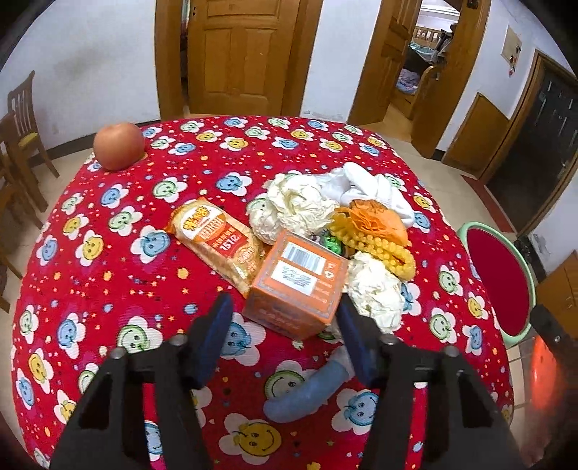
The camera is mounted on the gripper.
Can you estimate how far the surface at 438,102 is from the surface at 204,302? Answer in a sentence. -> The distance from the surface at 204,302 to the surface at 438,102 is 228.0 centimeters.
What's the camera's distance to the surface at 126,336? Answer in a sentence. -> From where the picture was taken, the surface at 126,336 is about 12.0 centimeters away.
Say which is nearer to the lens: the surface at 204,302 or the surface at 434,90. Answer in a sentence. -> Between the surface at 204,302 and the surface at 434,90, the one more in the foreground is the surface at 204,302.
Of the surface at 118,323 and the surface at 438,102, which is a longer way from the camera? Answer in a sentence. -> From the camera's viewpoint, the farther of the surface at 118,323 and the surface at 438,102 is the surface at 438,102.
